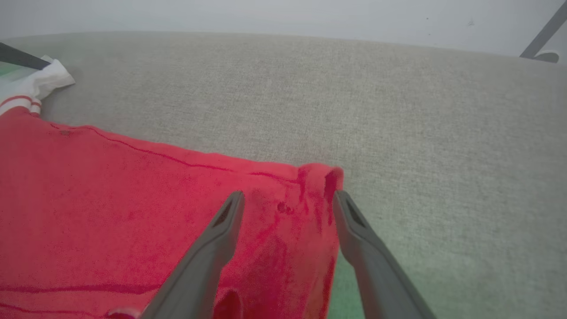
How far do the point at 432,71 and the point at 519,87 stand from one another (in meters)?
0.08

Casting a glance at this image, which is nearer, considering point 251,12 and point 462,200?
point 462,200

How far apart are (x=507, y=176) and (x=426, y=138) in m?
0.06

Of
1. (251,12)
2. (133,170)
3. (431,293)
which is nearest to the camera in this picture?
(431,293)

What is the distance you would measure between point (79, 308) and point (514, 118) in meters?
0.32

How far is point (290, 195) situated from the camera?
13.1 centimetres

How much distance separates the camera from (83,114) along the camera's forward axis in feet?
0.63

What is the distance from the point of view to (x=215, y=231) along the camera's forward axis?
0.08m

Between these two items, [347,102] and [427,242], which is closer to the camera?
[427,242]

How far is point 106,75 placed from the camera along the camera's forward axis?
0.22 m

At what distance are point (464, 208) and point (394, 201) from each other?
43mm

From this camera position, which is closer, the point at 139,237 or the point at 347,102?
the point at 139,237

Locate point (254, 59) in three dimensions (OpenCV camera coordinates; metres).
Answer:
(-0.028, -0.101, 0.219)

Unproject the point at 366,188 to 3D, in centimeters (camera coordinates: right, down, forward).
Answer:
(5.3, 1.8, 13.9)

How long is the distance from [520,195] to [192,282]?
0.19m

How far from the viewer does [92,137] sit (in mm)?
171

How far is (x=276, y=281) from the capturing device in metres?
0.11

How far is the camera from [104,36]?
27.7cm

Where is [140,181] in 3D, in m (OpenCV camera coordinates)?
(-0.098, 0.015, 0.149)

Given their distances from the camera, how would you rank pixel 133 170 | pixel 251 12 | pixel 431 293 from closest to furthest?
pixel 431 293
pixel 133 170
pixel 251 12

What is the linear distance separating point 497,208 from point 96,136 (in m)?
0.29

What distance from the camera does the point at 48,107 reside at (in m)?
0.20

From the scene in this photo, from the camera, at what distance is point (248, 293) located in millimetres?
106
